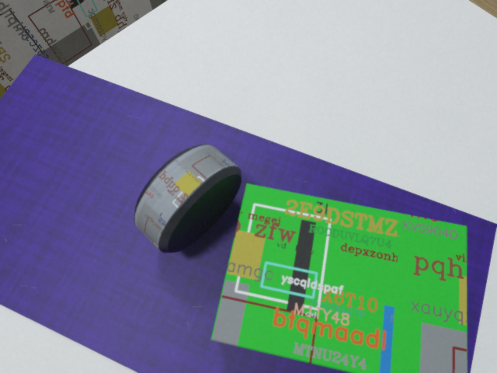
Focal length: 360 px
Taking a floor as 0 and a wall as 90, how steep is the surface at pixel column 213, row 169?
Approximately 30 deg
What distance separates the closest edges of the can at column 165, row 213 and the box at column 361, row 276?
Approximately 0.7 centimeters
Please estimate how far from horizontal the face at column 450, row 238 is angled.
Approximately 0 deg
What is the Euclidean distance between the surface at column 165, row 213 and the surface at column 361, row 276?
Approximately 14.0 centimeters
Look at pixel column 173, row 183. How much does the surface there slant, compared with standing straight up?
Approximately 83 deg
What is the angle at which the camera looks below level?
Approximately 69 deg
